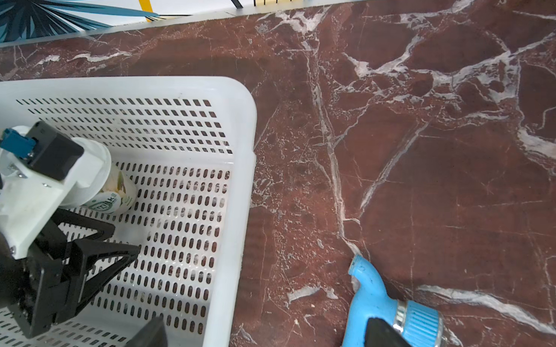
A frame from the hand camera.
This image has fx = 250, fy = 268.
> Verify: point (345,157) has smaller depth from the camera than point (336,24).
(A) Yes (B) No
A
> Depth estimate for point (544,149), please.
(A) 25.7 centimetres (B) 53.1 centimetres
A
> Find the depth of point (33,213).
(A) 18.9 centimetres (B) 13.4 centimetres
A
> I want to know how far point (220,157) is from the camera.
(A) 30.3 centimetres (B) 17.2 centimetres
A
